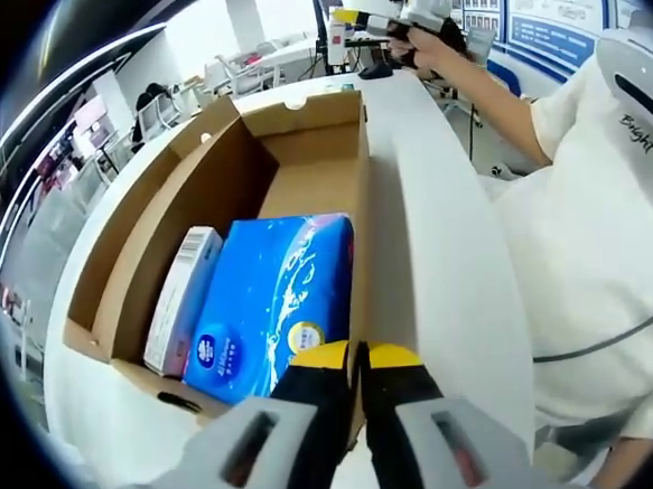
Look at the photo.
(1) Checking: how far is the slim white carton at 183,298 from my camera right now in inches?
Solution: Around 5.4 in.
(2) If I'm looking through this camera, how far away is the blue tissue pack at 278,298 in inches?
Solution: It's 5.1 in away.
(3) Okay, the point at 164,121 versus the white table at 446,225: which one's closer to the camera?
Solution: That's the white table at 446,225.
